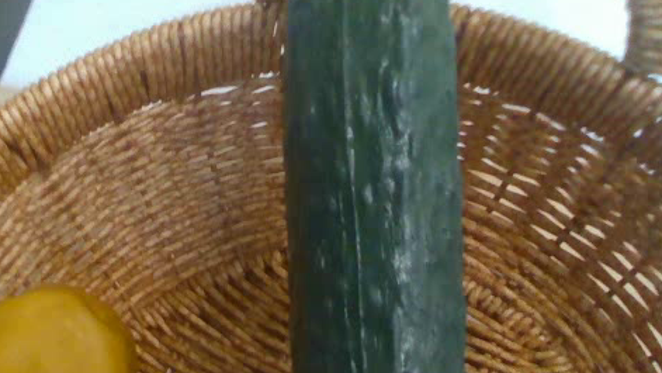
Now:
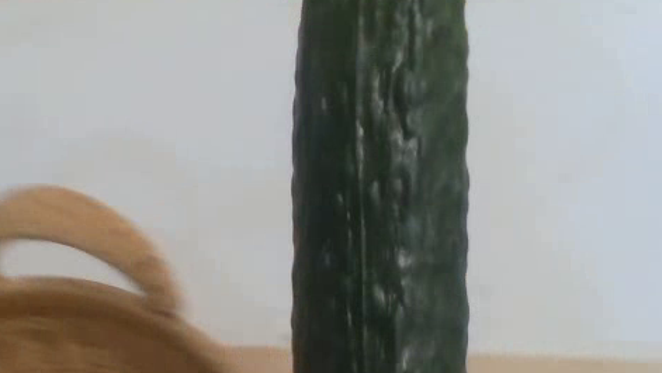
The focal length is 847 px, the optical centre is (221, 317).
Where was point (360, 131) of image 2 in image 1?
moved
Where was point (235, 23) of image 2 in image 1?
out of view
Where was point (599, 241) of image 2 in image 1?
out of view
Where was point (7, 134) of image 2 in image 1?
out of view
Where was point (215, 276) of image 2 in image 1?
hidden
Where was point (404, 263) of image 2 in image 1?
moved
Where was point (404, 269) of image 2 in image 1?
moved
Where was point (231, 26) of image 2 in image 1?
out of view
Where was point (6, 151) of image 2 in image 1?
out of view
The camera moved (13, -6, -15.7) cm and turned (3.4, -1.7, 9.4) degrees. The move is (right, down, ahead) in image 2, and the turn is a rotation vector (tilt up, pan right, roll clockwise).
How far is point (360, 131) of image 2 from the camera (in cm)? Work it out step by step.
Same point in image 1: it moved, so can't triangulate
Depth ≈ 14.4 cm
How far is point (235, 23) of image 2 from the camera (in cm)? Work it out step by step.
Same point in image 1: out of view, so can't triangulate
Depth ≈ 56.1 cm
